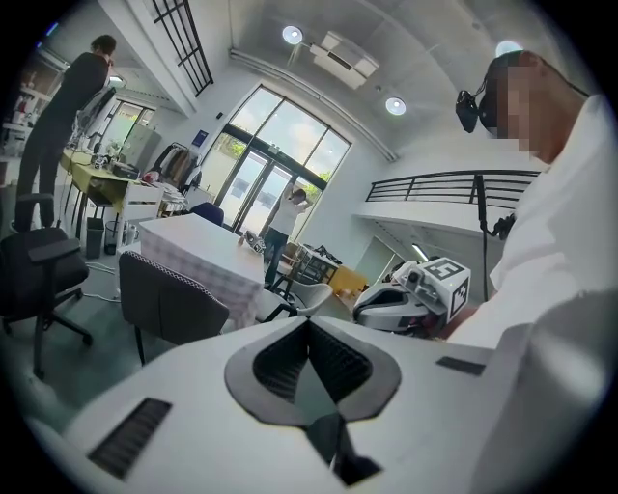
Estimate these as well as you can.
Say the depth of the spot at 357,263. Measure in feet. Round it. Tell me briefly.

16ft from the camera.

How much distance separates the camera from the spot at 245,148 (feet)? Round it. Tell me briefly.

That's 11ft.

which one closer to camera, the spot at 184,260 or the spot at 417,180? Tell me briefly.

That would be the spot at 184,260.

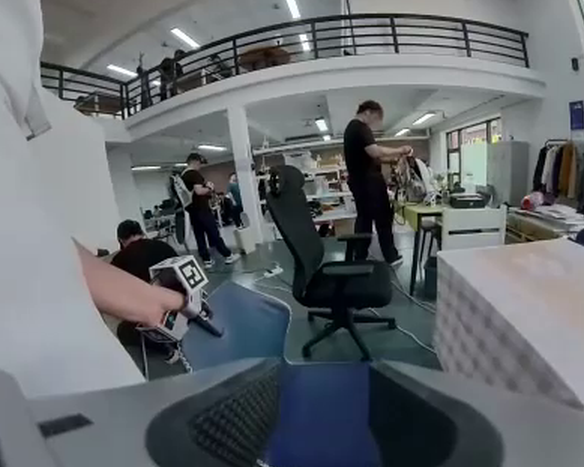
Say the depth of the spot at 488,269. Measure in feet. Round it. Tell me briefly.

2ft from the camera.

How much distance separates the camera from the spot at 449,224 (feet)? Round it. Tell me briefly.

That's 3ft.

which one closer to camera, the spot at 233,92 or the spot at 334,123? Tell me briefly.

That would be the spot at 233,92.

